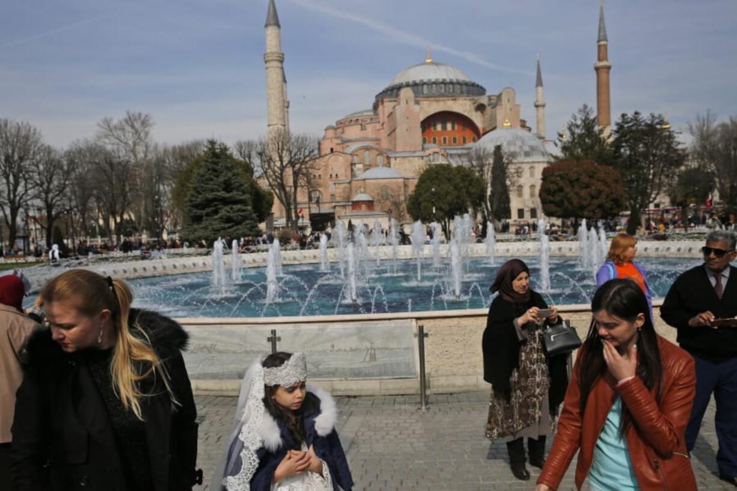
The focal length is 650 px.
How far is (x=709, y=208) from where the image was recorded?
54375 millimetres

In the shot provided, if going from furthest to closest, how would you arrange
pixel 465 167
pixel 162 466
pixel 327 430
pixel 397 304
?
pixel 465 167, pixel 397 304, pixel 327 430, pixel 162 466

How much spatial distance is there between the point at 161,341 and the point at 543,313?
2.57 meters

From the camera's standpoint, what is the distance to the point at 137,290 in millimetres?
20781

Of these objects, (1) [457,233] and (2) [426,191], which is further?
(2) [426,191]

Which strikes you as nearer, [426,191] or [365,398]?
[365,398]

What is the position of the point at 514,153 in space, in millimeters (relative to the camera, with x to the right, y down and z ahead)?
(16787, -10548, 74125)

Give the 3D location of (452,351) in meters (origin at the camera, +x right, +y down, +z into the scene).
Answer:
(0.86, 1.09, 6.60)

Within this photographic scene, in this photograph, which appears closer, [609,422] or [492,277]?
[609,422]

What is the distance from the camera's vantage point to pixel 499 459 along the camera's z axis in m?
4.89

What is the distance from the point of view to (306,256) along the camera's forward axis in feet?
104

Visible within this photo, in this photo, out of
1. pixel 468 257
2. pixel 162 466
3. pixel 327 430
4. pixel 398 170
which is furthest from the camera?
pixel 398 170

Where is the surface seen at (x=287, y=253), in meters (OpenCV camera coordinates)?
(-3.91, 0.41, 31.27)

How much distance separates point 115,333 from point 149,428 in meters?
0.38

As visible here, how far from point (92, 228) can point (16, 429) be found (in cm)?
7572

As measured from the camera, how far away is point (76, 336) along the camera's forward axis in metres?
2.35

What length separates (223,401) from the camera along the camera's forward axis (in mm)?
6773

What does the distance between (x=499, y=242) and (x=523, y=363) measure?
108 feet

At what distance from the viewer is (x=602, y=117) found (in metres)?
67.8

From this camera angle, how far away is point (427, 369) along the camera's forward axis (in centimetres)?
662

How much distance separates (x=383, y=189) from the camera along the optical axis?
230 feet

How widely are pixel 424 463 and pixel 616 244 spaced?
232cm

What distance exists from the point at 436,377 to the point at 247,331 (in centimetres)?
201
